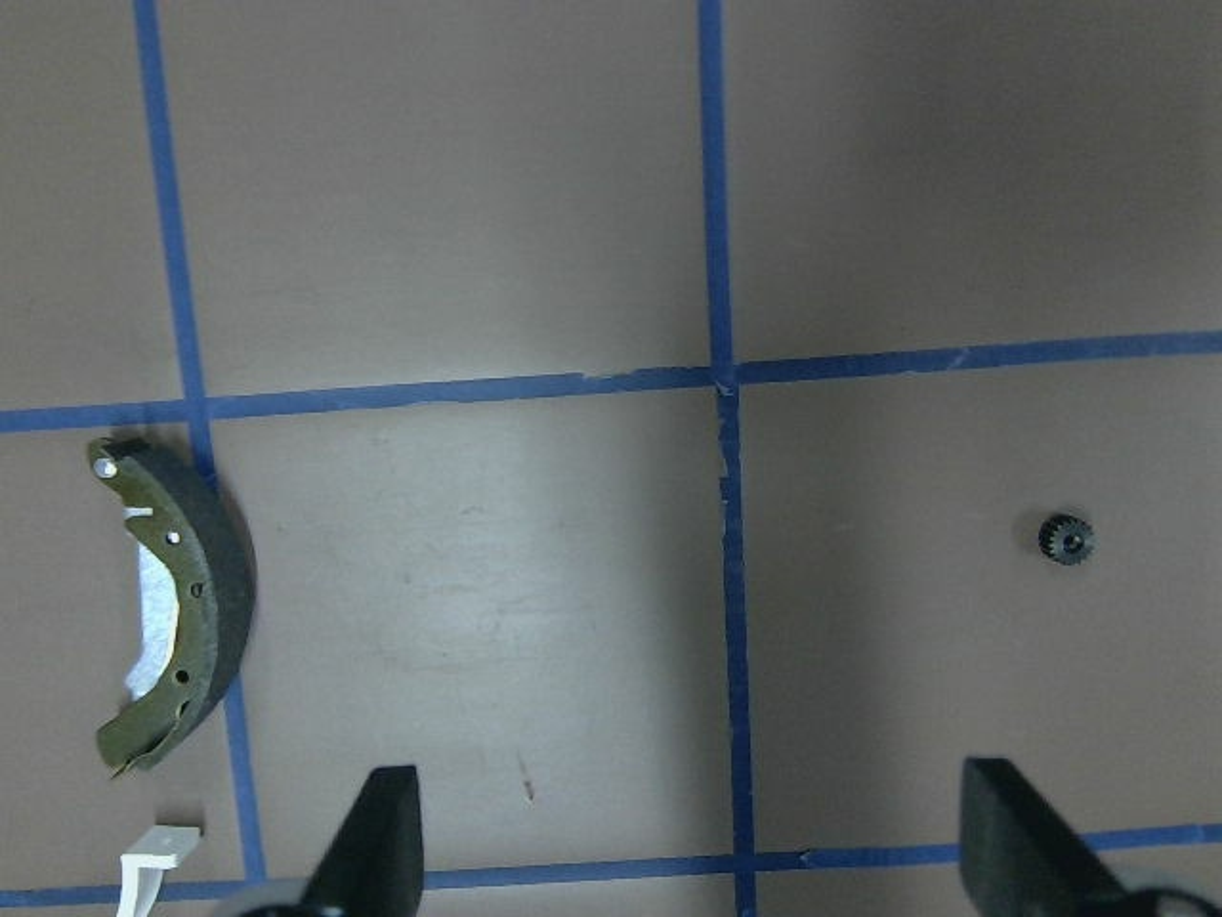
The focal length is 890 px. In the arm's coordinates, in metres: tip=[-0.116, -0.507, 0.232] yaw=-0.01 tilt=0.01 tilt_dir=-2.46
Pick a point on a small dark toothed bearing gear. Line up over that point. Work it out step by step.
Small dark toothed bearing gear: at (1066, 535)
Where the gripper would land: (651, 522)
Offset right in the image ≈ 0.188 m
Offset up in the image ≈ -0.010 m
Image right, in the arm's axes = (cos(yaw), sin(yaw)) = (cos(-0.01), sin(-0.01)) = (1.000, -0.010)
Image up, in the arm's axes = (-sin(yaw), cos(yaw)) = (0.010, 1.000)
Move = offset right × image right + offset up × image up = 0.188 × (1.000, -0.010) + (-0.010) × (0.010, 1.000) = (0.188, -0.012) m
New position = tip + move = (-0.116, -0.507) + (0.188, -0.012) = (0.072, -0.519) m
Length of the move = √(0.188² + (-0.012)²) = 0.188 m
Lined up before moving (within 0.02 m)? 0.188 ≥ 0.02, so no
